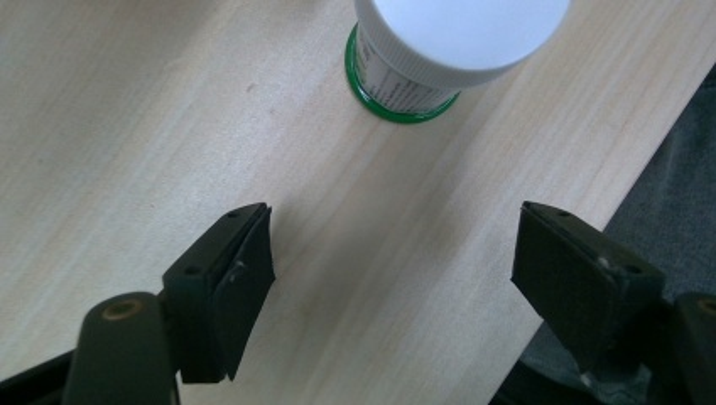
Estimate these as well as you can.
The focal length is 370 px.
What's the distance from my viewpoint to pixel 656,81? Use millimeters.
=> Approx. 131 millimeters.
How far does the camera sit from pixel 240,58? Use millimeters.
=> Approx. 114 millimeters.
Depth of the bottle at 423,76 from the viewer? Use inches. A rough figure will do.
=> Approx. 3 inches.
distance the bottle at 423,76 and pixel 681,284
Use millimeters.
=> Approx. 209 millimeters.
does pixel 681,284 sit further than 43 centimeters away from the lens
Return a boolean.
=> False
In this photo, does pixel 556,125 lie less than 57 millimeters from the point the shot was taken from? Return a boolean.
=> False
